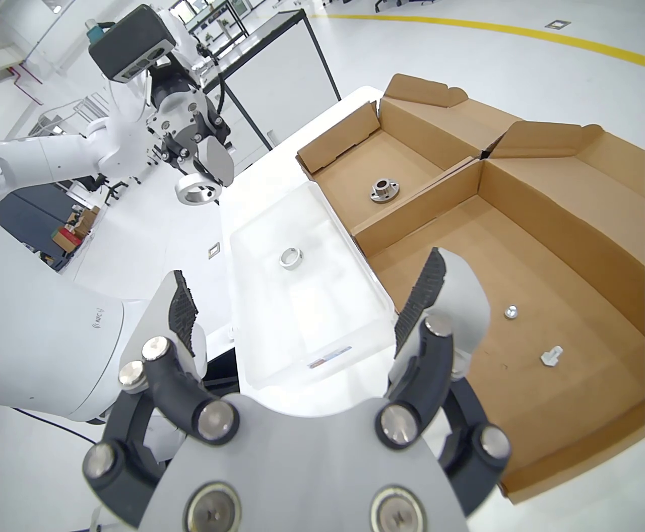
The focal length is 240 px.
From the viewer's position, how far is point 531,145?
328 mm

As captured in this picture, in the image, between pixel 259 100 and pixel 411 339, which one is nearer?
pixel 411 339

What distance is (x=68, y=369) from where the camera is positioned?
0.34 meters

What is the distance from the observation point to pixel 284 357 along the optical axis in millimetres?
389

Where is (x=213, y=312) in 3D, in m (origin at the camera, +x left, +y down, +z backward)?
(0.636, 0.364, -1.591)

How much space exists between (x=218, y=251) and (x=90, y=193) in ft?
13.65

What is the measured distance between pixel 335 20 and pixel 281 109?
413.9cm

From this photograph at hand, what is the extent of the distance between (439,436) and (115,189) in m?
5.92

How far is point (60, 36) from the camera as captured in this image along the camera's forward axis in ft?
10.97

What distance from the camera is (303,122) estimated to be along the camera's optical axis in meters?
1.05

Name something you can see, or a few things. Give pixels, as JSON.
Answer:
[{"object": "ring", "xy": [198, 191]}]

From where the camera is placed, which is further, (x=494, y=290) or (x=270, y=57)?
(x=270, y=57)

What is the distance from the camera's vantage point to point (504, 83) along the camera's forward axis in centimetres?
138.4

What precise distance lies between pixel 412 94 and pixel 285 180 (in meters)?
0.38

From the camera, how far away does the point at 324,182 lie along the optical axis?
0.57m

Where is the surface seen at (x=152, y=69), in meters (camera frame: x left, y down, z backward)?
(0.176, -0.209, -0.258)

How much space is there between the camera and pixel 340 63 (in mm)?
2640

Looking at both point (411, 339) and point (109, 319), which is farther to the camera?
point (109, 319)
